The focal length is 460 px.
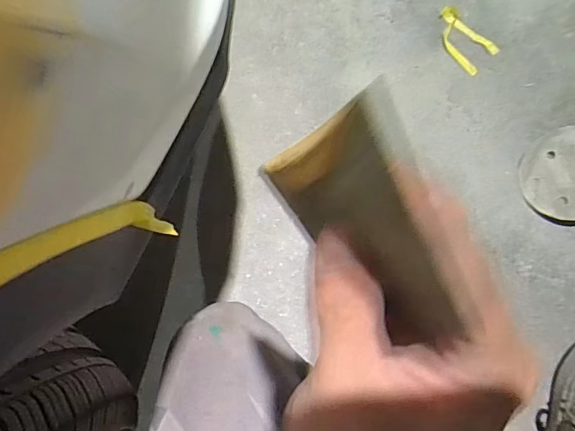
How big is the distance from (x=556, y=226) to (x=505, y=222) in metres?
0.060

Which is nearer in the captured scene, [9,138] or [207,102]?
[9,138]

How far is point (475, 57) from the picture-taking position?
60.2 centimetres

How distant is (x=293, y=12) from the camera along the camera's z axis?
0.631 metres

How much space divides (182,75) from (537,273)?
51.6 cm

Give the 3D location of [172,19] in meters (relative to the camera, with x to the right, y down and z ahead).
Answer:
(-0.051, -0.086, 0.198)

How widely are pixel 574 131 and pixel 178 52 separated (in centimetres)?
54.0

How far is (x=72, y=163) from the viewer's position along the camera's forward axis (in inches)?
6.38

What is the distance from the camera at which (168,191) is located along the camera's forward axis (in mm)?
283

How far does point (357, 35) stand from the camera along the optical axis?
0.619 meters

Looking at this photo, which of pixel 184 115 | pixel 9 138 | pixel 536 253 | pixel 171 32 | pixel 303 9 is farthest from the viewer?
pixel 303 9

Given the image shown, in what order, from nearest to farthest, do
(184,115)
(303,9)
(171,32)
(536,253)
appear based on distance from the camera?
(171,32) < (184,115) < (536,253) < (303,9)

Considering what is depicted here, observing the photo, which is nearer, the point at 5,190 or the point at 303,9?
the point at 5,190

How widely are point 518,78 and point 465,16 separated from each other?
0.106 meters

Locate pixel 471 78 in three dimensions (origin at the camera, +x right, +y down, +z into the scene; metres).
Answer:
(0.237, -0.178, 0.600)

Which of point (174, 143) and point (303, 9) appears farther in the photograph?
point (303, 9)

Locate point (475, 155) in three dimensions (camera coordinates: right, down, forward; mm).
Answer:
(240, -78, 594)

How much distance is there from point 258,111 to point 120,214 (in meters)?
0.414

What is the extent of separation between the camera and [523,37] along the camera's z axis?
598mm

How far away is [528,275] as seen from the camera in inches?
22.44

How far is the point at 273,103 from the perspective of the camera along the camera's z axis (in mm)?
623

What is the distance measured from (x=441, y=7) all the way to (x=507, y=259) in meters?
0.337

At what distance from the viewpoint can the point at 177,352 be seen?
42.4 cm
